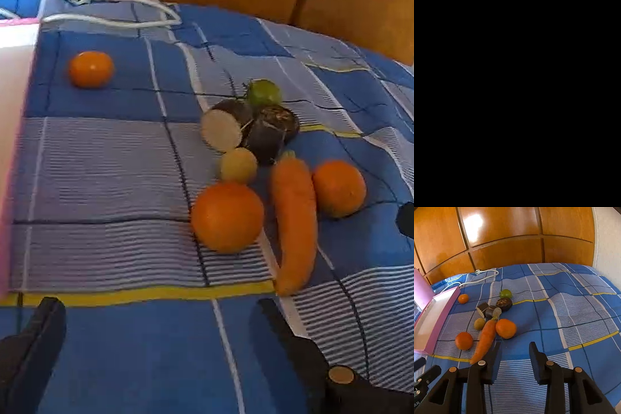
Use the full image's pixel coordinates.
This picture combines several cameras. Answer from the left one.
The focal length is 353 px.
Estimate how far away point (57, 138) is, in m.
0.236
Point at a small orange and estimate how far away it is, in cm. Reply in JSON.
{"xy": [90, 69], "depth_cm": 27.5}
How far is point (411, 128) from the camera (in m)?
0.366
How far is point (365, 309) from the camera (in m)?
0.168
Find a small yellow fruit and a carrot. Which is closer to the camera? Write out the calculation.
Small yellow fruit: at (239, 165), depth ~ 22.1 cm
Carrot: at (295, 224), depth ~ 19.1 cm
Depths: 19.1 < 22.1
Closer to the camera: carrot
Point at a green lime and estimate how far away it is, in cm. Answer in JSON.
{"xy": [265, 92], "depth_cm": 29.0}
